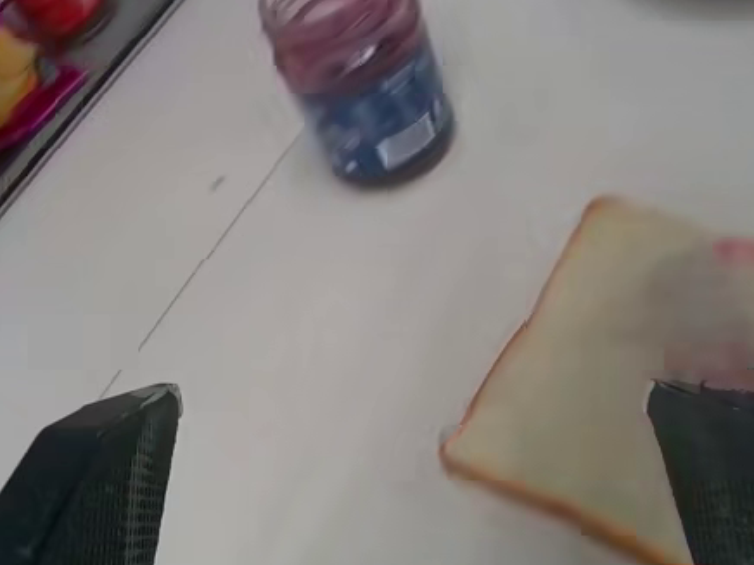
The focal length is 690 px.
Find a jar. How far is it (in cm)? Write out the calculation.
Location: (343, 21)
Edges: (288, 85), (427, 39)
Size in the image = √((427 − 288)² + (85 − 39)²) = 146 px
Actual size ≈ 5.4 cm
Depth = focal length × actual size / size in the image = 690 × 5.4 / 146 = 25.5 cm
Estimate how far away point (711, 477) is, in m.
0.09
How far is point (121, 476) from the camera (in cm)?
7.8
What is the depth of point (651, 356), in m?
0.20
